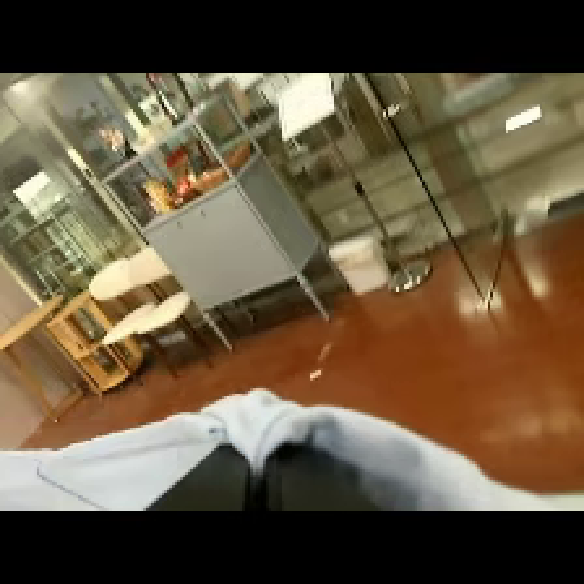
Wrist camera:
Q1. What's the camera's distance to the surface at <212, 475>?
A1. approx. 149 mm

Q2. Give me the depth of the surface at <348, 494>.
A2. approx. 136 mm

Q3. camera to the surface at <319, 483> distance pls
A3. approx. 144 mm

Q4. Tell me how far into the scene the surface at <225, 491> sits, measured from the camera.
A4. approx. 141 mm

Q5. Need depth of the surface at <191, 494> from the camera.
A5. approx. 137 mm

